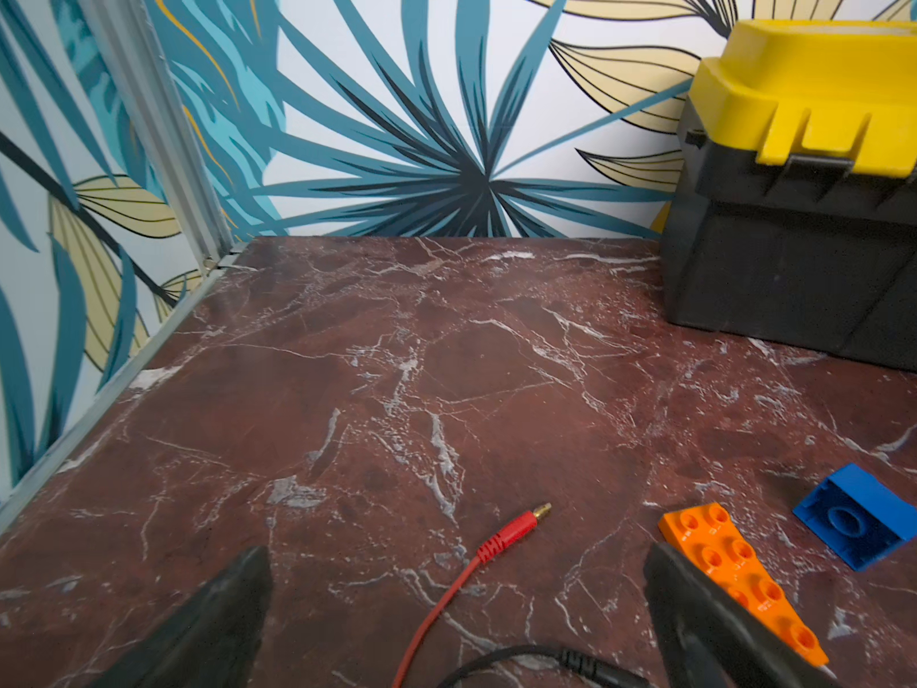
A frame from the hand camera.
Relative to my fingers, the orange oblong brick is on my right.
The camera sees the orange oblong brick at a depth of 18.5 centimetres.
